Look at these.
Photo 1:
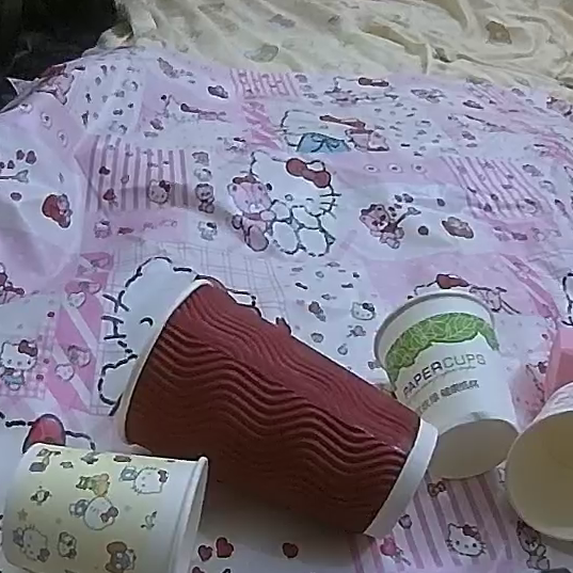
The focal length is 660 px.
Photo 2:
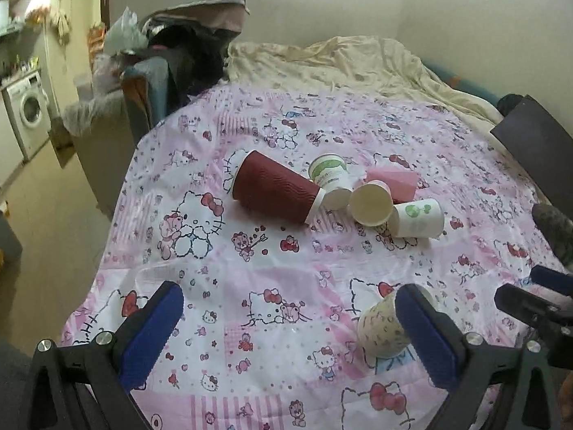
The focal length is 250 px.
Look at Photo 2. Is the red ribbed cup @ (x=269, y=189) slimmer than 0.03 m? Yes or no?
no
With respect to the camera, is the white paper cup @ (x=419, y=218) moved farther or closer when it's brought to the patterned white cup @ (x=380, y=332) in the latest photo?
closer
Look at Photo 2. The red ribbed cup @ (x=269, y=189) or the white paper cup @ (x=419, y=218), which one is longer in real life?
the red ribbed cup
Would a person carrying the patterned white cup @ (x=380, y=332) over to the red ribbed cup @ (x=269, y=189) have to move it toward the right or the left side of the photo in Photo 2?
left
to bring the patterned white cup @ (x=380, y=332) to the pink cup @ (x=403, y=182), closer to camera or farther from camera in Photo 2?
farther
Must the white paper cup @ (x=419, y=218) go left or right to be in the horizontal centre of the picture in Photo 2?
left
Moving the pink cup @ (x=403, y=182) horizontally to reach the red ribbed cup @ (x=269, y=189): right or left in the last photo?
left
